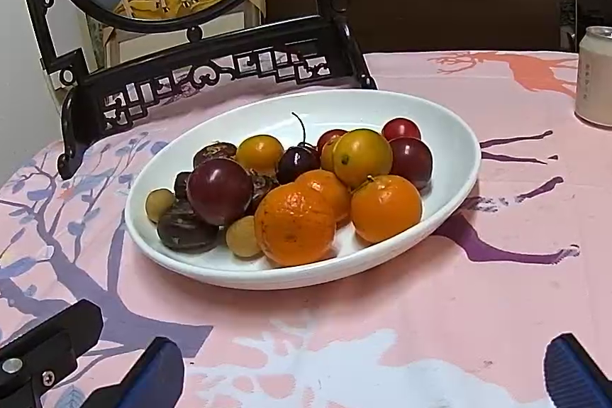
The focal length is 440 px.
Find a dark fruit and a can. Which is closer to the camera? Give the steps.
Dark fruit: pixel (221, 189), depth ≈ 24.2 cm
Can: pixel (611, 58), depth ≈ 32.7 cm
Comparison: 24.2 < 32.7
Closer: dark fruit
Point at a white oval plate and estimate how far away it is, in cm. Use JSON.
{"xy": [327, 109], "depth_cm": 39.7}
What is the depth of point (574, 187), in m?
0.287
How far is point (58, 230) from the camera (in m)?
0.328
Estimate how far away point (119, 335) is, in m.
0.221
